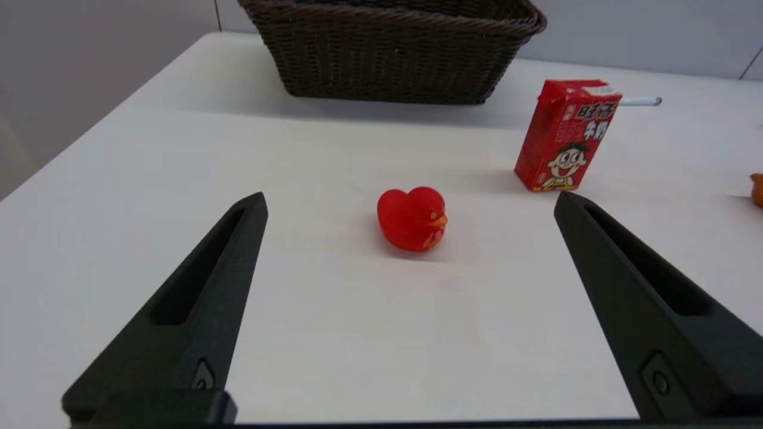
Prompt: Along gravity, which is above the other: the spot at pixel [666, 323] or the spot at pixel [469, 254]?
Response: Of the spot at pixel [666, 323] and the spot at pixel [469, 254], the spot at pixel [666, 323] is higher.

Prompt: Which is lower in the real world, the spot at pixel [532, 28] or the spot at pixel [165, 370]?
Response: Of the spot at pixel [532, 28] and the spot at pixel [165, 370], the spot at pixel [532, 28] is lower.

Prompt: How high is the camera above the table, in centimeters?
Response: The lens's height over the table is 18.8 centimeters.

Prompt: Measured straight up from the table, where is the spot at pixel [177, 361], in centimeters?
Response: Measured up from the table, the spot at pixel [177, 361] is at 12.4 centimeters.

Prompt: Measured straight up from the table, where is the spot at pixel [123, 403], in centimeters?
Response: The spot at pixel [123, 403] is 12.6 centimeters above the table.

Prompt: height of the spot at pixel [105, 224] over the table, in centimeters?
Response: The spot at pixel [105, 224] is 0.0 centimeters above the table.

